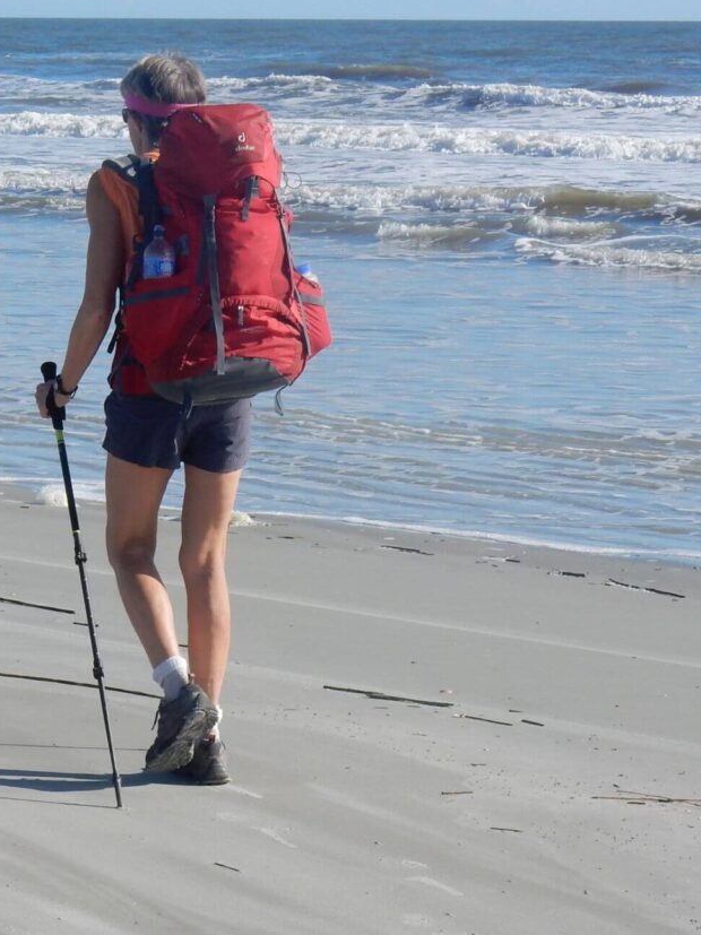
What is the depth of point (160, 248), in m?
6.762
